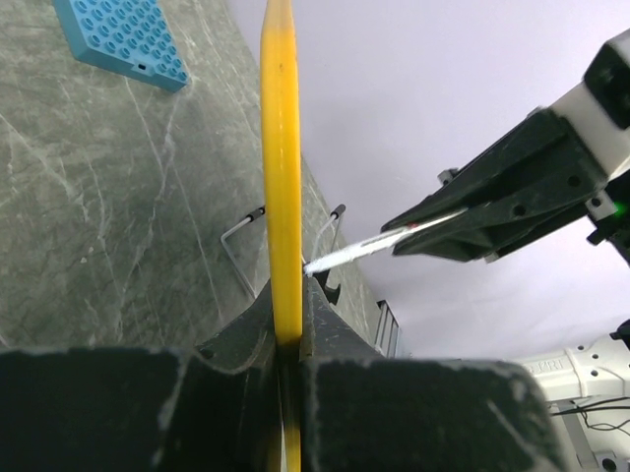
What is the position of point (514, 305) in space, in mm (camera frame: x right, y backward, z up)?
(414, -789, -138)

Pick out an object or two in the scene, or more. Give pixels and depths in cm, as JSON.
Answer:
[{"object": "blue studded plate", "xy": [119, 39], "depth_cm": 35.0}, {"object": "table", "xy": [118, 197], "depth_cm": 31.1}]

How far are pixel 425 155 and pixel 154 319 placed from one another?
0.59m

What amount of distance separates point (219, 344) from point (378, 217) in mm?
730

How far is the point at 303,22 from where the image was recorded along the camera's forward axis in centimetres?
69.7

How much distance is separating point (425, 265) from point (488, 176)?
0.58 m

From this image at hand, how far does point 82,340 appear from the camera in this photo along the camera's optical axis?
24.3 centimetres

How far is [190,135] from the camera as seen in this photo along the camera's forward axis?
1.421 ft

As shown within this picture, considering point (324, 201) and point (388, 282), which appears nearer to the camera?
point (324, 201)

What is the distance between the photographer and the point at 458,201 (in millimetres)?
249

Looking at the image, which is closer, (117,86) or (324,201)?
(117,86)

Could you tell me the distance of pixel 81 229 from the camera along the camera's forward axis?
0.27m

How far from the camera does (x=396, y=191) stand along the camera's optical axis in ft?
2.50

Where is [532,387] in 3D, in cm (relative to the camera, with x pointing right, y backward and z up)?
(1.9, -3.4, -1.3)

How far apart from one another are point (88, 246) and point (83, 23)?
0.20 metres

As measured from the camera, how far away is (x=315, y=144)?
77.0cm

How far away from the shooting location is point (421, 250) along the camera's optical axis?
0.26 m

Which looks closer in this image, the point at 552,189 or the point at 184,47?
the point at 552,189
